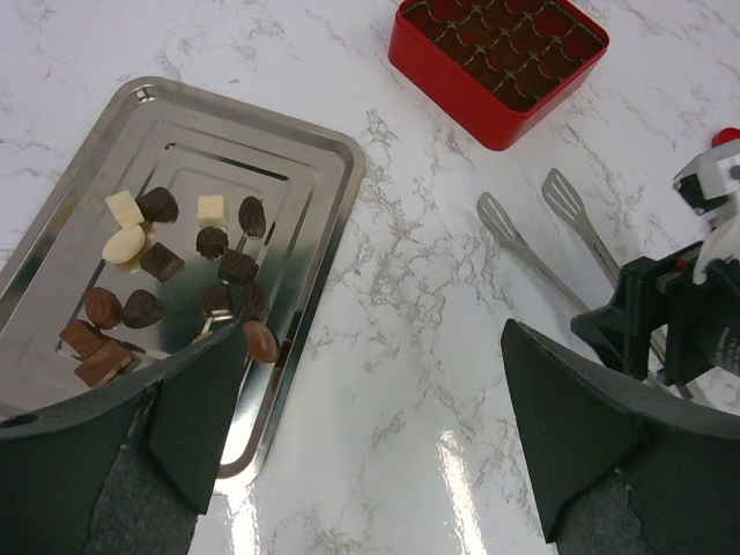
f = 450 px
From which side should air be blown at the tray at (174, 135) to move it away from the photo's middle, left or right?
right

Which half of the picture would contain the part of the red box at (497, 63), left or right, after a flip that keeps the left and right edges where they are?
right

